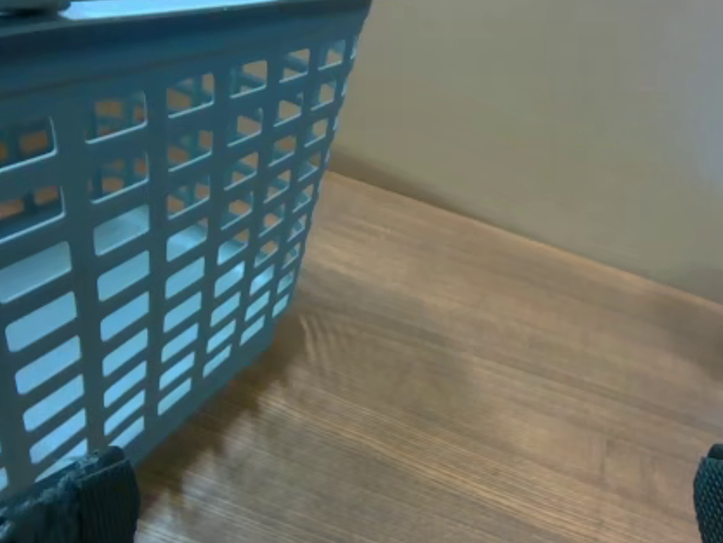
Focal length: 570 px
The surface at (488, 443) has a depth from the camera of 16 inches.
Out of the surface at (637, 193) and the surface at (316, 144), the one further from the camera is the surface at (637, 193).
The surface at (68, 528) appears at a camera distance of 3 inches.
The distance from the camera to the surface at (297, 410) is 16 inches.
